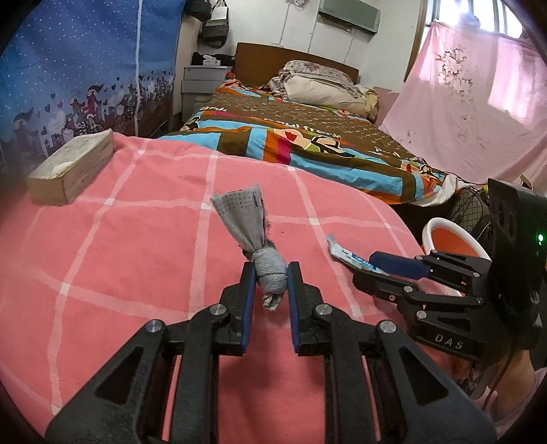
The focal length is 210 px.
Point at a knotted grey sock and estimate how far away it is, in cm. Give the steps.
Position in the image: (242, 213)
Opposite edges: (233, 191), (284, 291)
Span in the image = √((284 - 233)² + (291 - 191)²) = 112 px
Real span ≈ 6.1 cm
Distance from the camera = focal length × real span / span in the image = 210 × 6.1 / 112 = 11.4 cm
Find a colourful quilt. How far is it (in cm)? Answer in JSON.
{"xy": [337, 159], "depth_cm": 57.3}
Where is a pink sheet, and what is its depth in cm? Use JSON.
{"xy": [141, 248], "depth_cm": 13.8}
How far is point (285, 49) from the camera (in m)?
1.739
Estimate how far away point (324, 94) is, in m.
1.615
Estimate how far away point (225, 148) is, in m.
0.483
